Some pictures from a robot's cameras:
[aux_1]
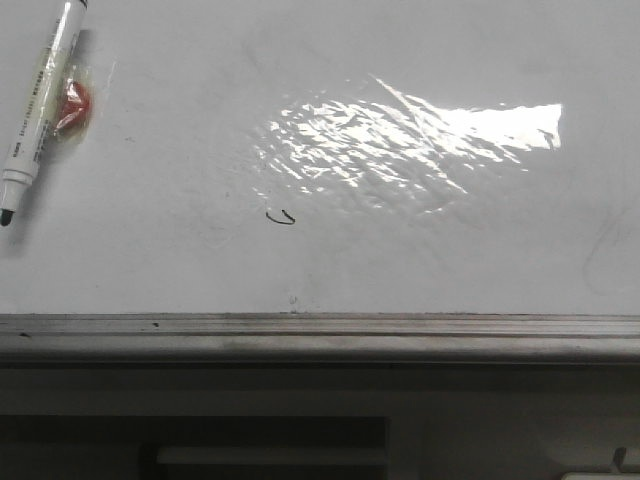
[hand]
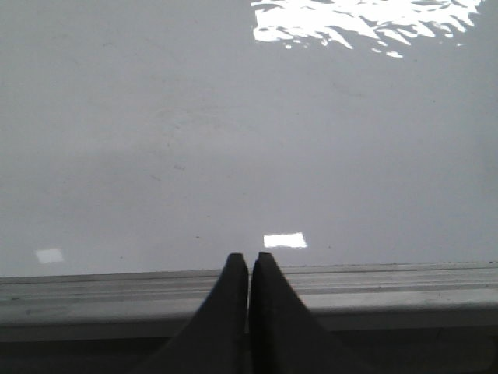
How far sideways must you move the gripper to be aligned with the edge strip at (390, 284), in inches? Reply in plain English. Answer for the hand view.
The left/right displacement of the edge strip at (390, 284) relative to the tool tip is 2.6 inches right.
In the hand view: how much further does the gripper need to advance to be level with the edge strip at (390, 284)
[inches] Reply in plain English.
Along the tool axis, the edge strip at (390, 284) sits beyond the tool tip by 1.9 inches.
